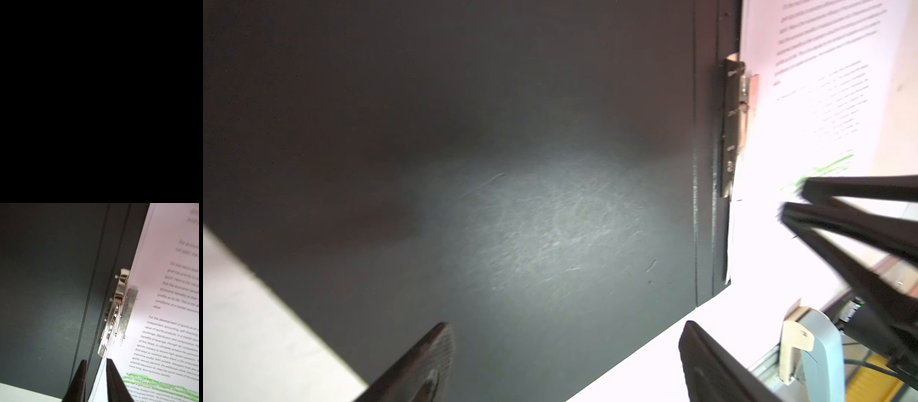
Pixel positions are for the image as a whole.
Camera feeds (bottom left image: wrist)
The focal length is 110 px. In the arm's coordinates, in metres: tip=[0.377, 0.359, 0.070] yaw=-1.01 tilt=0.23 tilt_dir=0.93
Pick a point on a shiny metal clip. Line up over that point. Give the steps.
Shiny metal clip: pixel (119, 313)
Going straight down, the gripper lands at: (97, 333)
Offset right in the picture ≈ 0.027 m
Offset up in the picture ≈ 0.026 m
Picture right, in the arm's axes = (cos(yaw), sin(yaw)) = (cos(-1.01), sin(-1.01)) = (0.532, -0.847)
Picture up, in the arm's axes = (-sin(yaw), cos(yaw)) = (0.847, 0.532)
Move = offset right × picture right + offset up × picture up = 0.027 × (0.532, -0.847) + 0.026 × (0.847, 0.532) = (0.036, -0.009) m
Goal = tip + move = (0.377, 0.359) + (0.036, -0.009) = (0.413, 0.350) m
Distance to move = √(0.036² + (-0.009)²) = 0.037 m
Lined up to begin with (within 0.02 m)? 0.037 ≥ 0.02, so no
